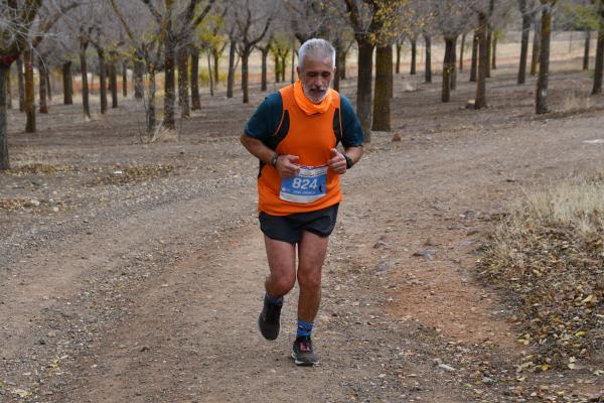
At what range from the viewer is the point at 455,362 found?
495cm

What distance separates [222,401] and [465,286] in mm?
2966

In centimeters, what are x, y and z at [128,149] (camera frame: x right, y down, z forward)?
(-410, -122, 1769)

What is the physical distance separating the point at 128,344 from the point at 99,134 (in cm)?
1990

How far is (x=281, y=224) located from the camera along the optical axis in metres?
4.34

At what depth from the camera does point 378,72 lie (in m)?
18.0

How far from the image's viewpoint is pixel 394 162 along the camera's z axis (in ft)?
43.7

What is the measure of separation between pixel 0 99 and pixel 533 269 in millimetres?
10211

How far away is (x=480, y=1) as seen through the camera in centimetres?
2402

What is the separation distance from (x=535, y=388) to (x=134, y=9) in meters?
22.6

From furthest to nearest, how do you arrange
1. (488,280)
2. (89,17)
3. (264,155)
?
(89,17)
(488,280)
(264,155)

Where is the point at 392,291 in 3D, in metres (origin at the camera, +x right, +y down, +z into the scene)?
(0.78, 0.78, 6.50)

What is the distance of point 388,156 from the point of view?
14156mm

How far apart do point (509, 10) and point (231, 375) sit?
1056 inches

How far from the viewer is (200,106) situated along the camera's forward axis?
36031 millimetres

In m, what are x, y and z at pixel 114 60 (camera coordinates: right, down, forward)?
(-8.74, -6.54, 34.88)

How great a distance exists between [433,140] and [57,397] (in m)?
12.8

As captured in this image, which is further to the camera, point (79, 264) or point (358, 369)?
point (79, 264)

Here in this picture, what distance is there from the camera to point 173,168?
13.9 meters

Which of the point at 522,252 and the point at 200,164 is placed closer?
the point at 522,252

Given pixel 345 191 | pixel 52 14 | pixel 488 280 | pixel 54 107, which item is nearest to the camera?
pixel 488 280

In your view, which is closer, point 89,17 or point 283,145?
point 283,145

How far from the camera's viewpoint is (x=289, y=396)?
4.17m
